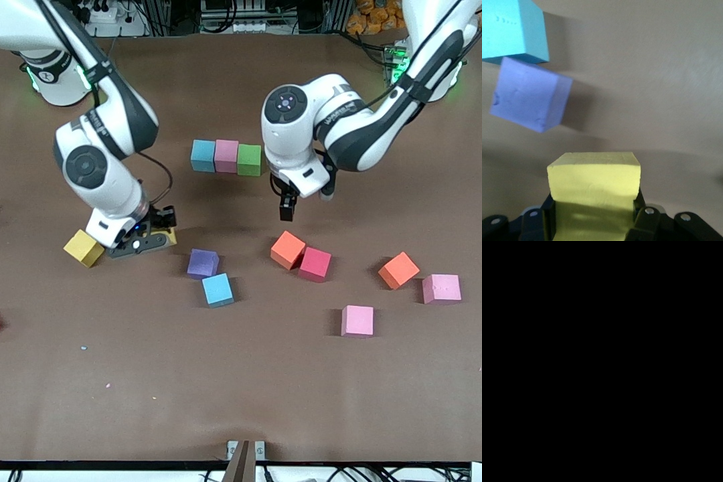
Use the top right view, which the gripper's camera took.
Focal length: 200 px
Looking through the camera, the yellow block @ (594, 186) is about 12.5 cm away.
Looking through the camera, point (506, 49) is about 19.3 cm away.
Looking through the camera, point (667, 179) is about 24.8 cm away.
Looking through the camera, point (521, 39) is about 18.9 cm away.
